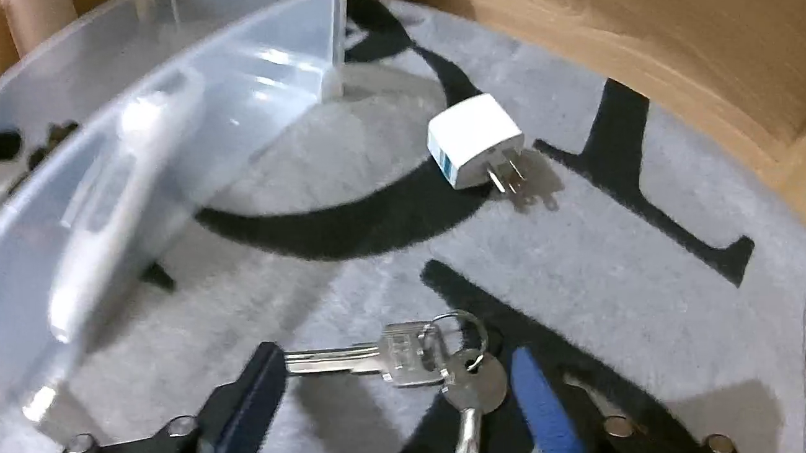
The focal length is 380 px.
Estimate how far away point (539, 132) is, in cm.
21.7
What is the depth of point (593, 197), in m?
0.19
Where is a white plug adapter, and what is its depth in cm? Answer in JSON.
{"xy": [477, 142], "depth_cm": 16.2}
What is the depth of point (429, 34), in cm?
27.3
